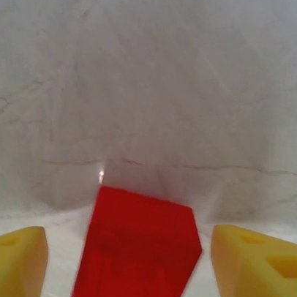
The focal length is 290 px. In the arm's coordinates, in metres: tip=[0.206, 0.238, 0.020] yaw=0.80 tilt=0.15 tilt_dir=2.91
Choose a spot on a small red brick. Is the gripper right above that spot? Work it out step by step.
Small red brick: pixel (138, 240)
Spot straight below the gripper: (128, 240)
Gap right in the picture ≈ 0.004 m
Gap up in the picture ≈ 0.009 m
Picture right, in the arm's axes = (cos(yaw), sin(yaw)) = (cos(0.80), sin(0.80)) = (0.697, 0.717)
Picture up, in the arm's axes = (-sin(yaw), cos(yaw)) = (-0.717, 0.697)
Move = gap right * picture right + gap up * picture up = 0.004 * (0.697, 0.717) + 0.009 * (-0.717, 0.697) = (-0.004, 0.009) m
Target = tip + move = (0.206, 0.238) + (-0.004, 0.009) = (0.202, 0.247) m
Length of the move = sqrt((-0.004)^2 + 0.009^2) = 0.010 m
Lined up (within 0.02 m)? 0.010 < 0.02, so yes
